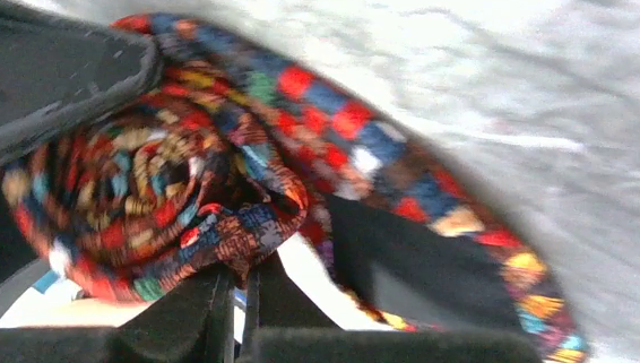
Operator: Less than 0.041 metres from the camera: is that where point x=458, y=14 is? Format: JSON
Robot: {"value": false}
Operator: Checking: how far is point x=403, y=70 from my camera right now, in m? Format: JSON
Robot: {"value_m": 0.084}
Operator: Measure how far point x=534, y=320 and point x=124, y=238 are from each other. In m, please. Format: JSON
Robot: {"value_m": 0.094}
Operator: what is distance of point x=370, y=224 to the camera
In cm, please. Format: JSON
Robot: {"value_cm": 11.8}
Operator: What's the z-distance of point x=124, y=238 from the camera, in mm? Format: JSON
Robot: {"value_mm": 113}
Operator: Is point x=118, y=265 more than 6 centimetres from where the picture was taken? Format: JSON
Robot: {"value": true}
